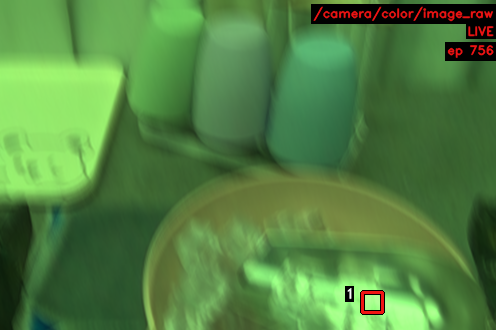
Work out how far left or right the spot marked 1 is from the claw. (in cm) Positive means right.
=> 9.6
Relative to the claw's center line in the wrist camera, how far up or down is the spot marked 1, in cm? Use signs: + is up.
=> -19.6
